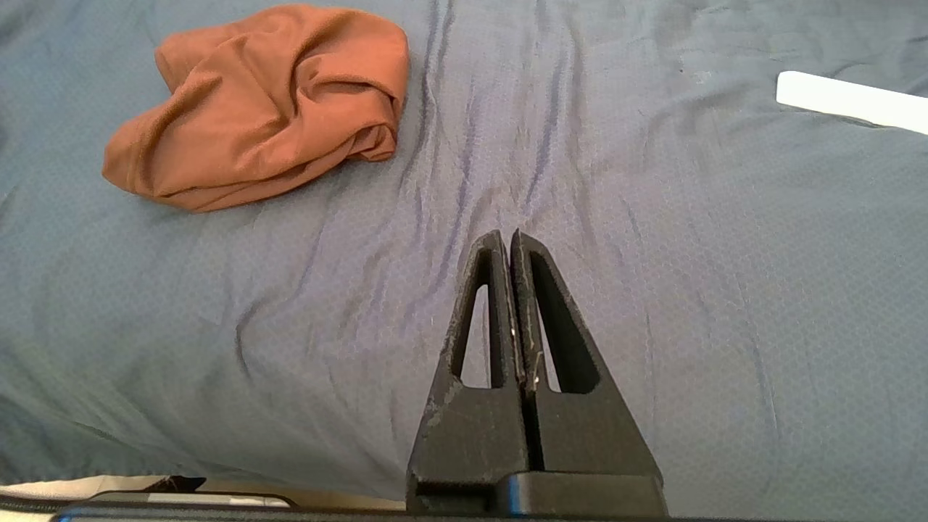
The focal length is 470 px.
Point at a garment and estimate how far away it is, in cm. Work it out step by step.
Pixel: (261, 101)
Edge pixels: (106, 147), (408, 65)
Size in pixels = sqrt((408 - 106)**2 + (147 - 65)**2) = 313 px
True size ~ 28.1 cm
Distance = focal length * true size / size in pixels = 470 * 28.1 / 313 = 42.2 cm
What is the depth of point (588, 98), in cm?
47.9
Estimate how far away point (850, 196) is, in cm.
39.4
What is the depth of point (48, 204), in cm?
41.3
